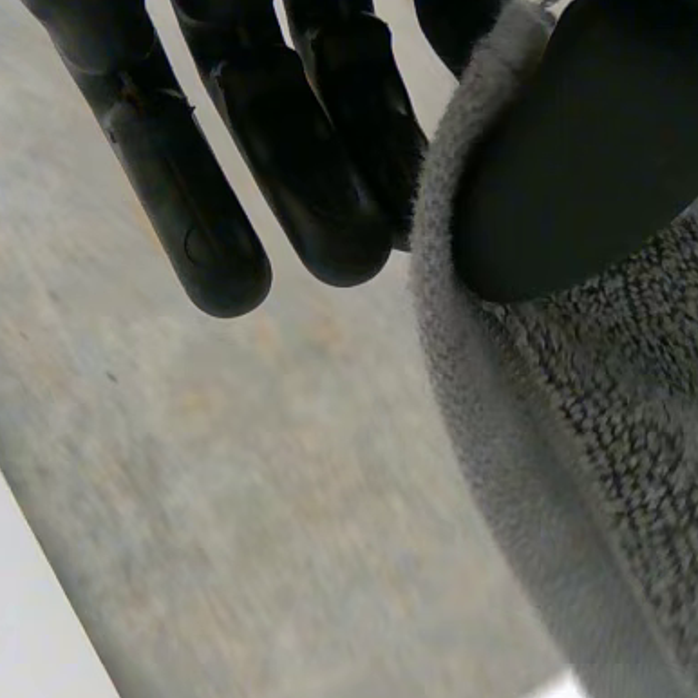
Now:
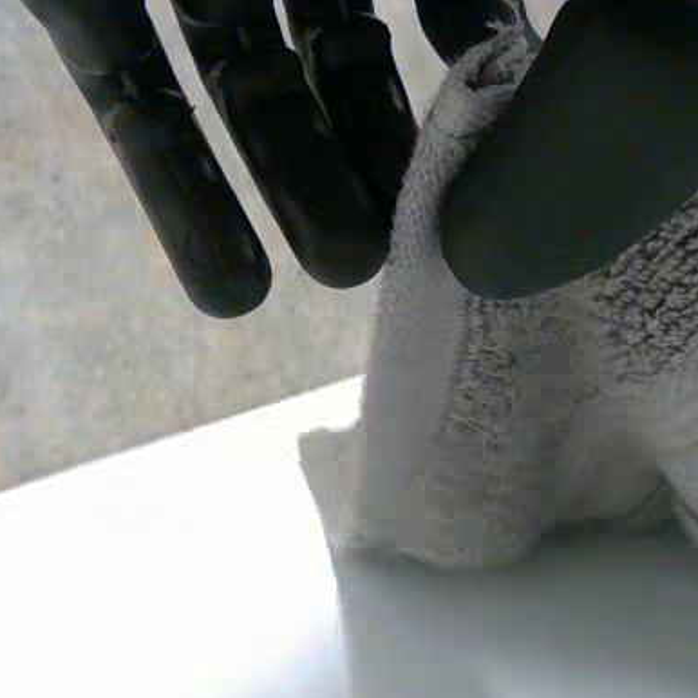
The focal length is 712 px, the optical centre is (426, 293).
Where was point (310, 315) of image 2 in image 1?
[527, 624]
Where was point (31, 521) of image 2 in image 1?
out of view
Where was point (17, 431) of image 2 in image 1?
out of view
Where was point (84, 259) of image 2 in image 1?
[341, 626]
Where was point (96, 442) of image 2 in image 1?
out of view
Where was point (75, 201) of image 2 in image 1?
[325, 581]
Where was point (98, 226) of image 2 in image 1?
[347, 597]
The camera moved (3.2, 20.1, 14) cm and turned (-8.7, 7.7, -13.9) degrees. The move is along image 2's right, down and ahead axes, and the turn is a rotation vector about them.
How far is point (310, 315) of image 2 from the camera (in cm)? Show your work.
Match in image 1: (527, 624)
Lens distortion: small
With the camera's turn undone = (527, 624) rotated by (8.7, -7.7, 13.9) degrees = (364, 503)
Disparity in y = 503 - 315 = 188 px
Pixels from centre = 503 - 293 = 210 px
Depth = (focal length × move down - pixels from centre × move ahead) / disparity = (712 × 20.1 - 210 × 14) / 188 = (14311.2 - 2940) / 188 = 11371.2 / 188 = 60.5 cm
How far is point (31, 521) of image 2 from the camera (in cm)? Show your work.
Match in image 1: out of view, so can't triangulate
Depth by eye ≈ 48.0 cm
